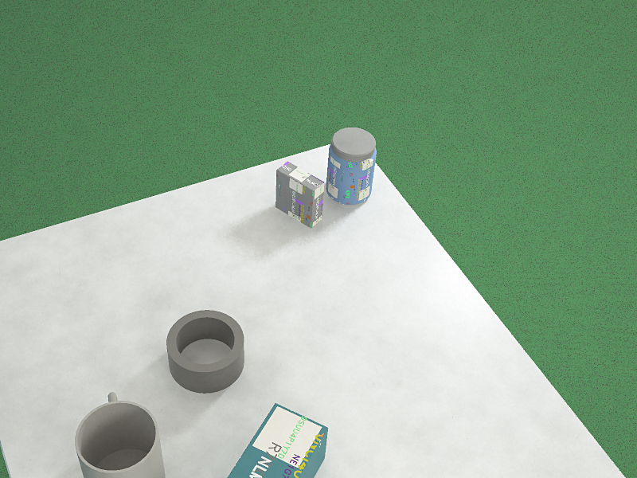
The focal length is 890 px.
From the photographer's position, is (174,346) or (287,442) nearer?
(287,442)

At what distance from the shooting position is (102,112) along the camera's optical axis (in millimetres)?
2574

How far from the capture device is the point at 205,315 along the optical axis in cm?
119.1

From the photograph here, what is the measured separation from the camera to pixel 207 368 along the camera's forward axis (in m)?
1.134

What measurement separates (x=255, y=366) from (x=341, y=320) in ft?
0.466

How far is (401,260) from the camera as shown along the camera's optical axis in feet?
4.405

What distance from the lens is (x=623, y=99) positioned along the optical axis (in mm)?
2747

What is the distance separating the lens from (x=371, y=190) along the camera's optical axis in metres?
1.430

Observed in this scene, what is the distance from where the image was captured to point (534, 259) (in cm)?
226.7

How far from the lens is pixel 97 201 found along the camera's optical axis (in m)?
2.327

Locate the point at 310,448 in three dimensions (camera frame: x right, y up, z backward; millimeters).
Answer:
(-10, -243, -1035)

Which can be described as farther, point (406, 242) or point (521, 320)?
point (521, 320)

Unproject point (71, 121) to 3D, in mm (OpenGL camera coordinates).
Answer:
(-704, 335, -2540)

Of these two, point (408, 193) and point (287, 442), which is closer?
point (287, 442)

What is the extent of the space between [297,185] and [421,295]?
0.248 metres

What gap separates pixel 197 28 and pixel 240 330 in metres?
1.913

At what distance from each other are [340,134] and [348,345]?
0.339m
